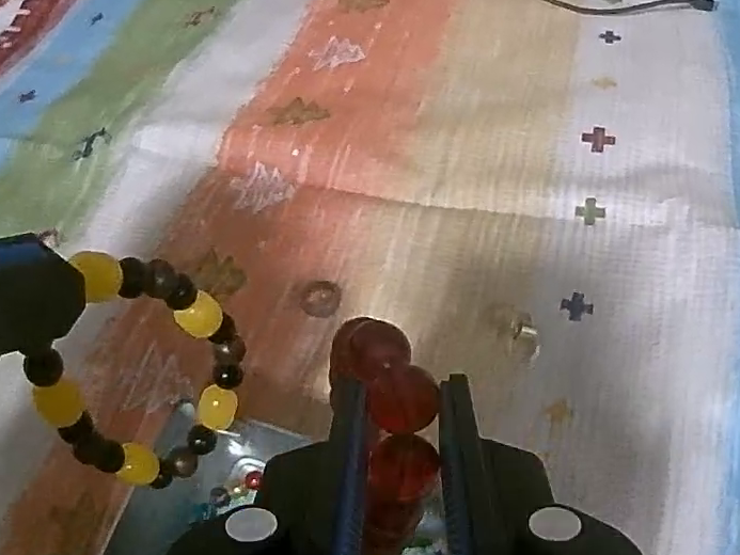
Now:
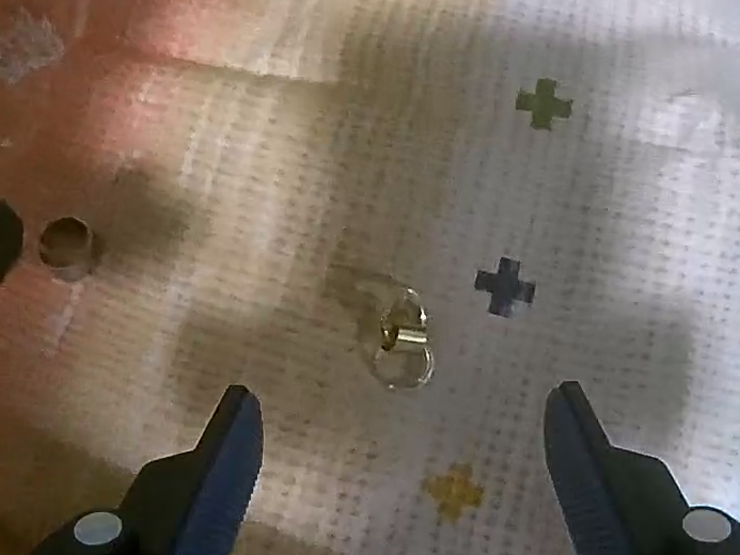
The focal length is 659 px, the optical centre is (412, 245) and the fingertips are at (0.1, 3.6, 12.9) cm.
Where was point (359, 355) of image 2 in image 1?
[500, 348]
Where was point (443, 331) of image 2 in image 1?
[545, 332]
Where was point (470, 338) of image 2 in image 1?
[560, 334]
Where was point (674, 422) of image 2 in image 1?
[677, 371]
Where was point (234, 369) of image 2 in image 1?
[427, 365]
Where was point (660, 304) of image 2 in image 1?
[663, 310]
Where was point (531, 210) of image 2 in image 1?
[587, 268]
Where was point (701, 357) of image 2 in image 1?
[689, 337]
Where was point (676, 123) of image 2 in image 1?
[664, 213]
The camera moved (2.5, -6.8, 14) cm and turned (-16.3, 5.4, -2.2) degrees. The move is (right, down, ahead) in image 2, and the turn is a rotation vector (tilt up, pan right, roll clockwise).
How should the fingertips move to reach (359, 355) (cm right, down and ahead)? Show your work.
Same point in image 1: (500, 348)
Lens distortion: small
With the camera's turn undone = (500, 348) rotated by (16.3, -5.4, 2.2) degrees = (436, 161)
Shift in y = 161 - 355 = -194 px
Pixels from centre = 161 - 245 = -84 px
Depth = (focal length · move down - pixels from centre · move ahead) / shift = (659 · (-6.8) - (-84) · 14) / (-194) = (-4481.2 - (-1176)) / (-194) = -3305.2 / (-194) = 17.0 cm
Right of the camera = (x - centre x) · depth / focal length = (359 - 412) · 17.0 / 659 = -1.4 cm
Down from the camera = (y - centre y) · depth / focal length = (355 - 245) · 17.0 / 659 = 2.8 cm
From the fingertips = (right, down, depth) - fingertips = (-1.4, 2.8, 17.0) - (0.1, 3.6, 12.9) = (-1.5, -0.8, 4.1) cm
If I closed now, would that point be between the fingertips? no
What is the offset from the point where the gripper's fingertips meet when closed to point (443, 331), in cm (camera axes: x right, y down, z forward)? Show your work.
Same point in image 1: (545, 332)
Lens distortion: small
With the camera's turn undone = (545, 332) rotated by (16.3, -5.4, 2.2) degrees = (481, 147)
Shift in y = 147 - 331 = -184 px
Pixels from centre = 147 - 245 = -98 px
Depth = (focal length · move down - pixels from centre · move ahead) / shift = (659 · (-6.8) - (-98) · 14) / (-184) = (-4481.2 - (-1372)) / (-184) = -3109.2 / (-184) = 16.9 cm
Right of the camera = (x - centre x) · depth / focal length = (443 - 412) · 16.9 / 659 = 0.8 cm
Down from the camera = (y - centre y) · depth / focal length = (331 - 245) · 16.9 / 659 = 2.2 cm
From the fingertips = (right, down, depth) - fingertips = (0.8, 2.2, 16.9) - (0.1, 3.6, 12.9) = (0.7, -1.4, 4.0) cm
If I closed now, would that point be between the fingertips? no
